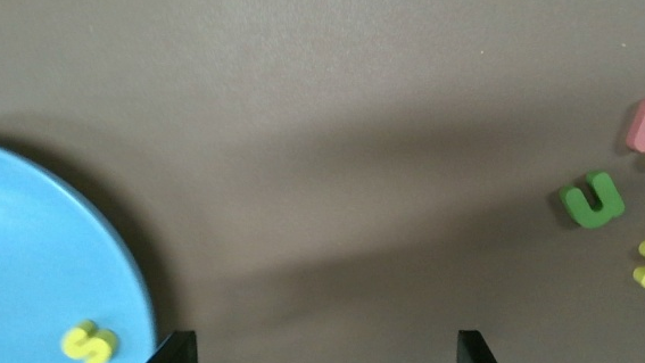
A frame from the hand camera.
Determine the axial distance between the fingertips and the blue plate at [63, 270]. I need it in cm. 6 centimetres
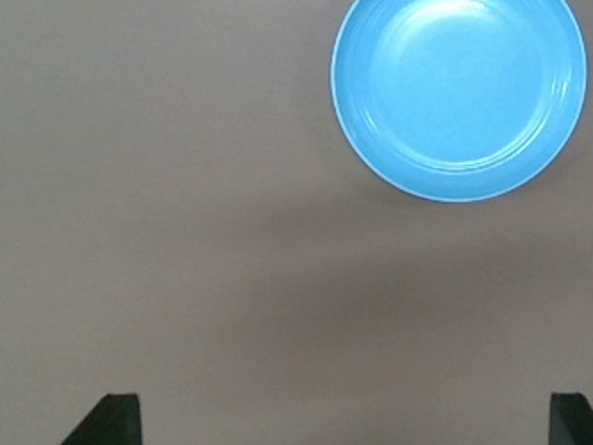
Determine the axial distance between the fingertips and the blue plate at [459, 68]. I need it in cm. 40 centimetres
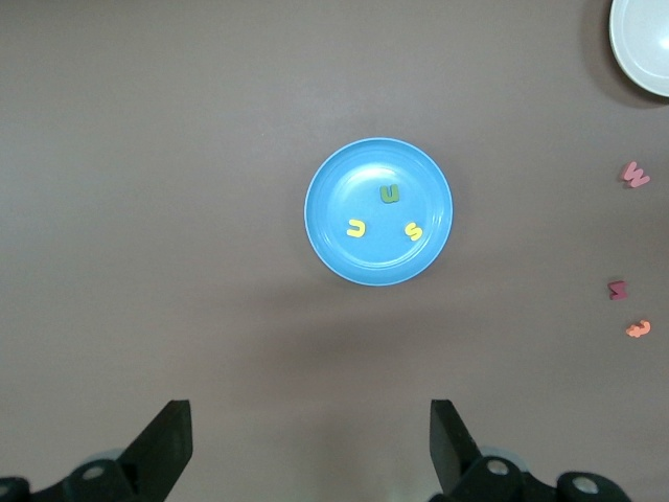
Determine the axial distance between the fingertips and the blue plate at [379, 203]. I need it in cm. 40 centimetres
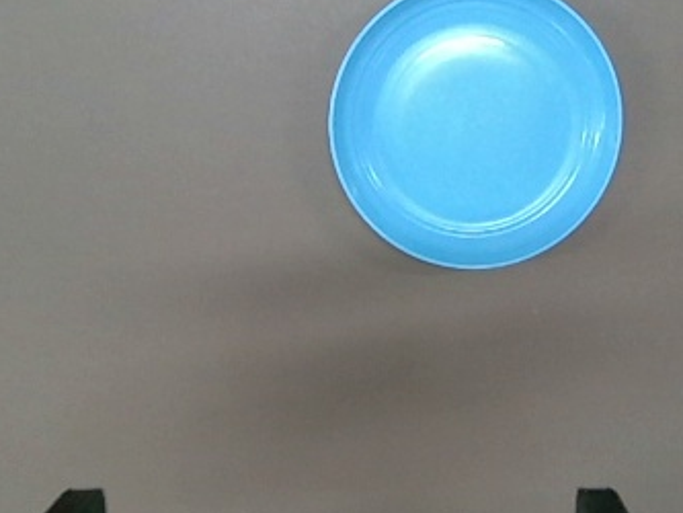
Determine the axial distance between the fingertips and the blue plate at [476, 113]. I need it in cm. 40 centimetres
